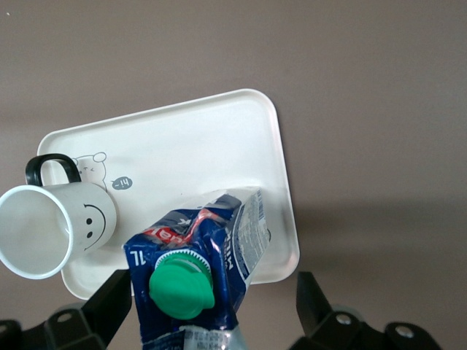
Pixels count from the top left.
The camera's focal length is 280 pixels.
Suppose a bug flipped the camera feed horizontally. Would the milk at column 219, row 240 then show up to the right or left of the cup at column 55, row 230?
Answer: left
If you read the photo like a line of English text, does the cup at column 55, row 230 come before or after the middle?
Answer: before
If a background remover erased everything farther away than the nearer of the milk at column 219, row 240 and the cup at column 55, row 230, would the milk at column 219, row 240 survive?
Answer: yes
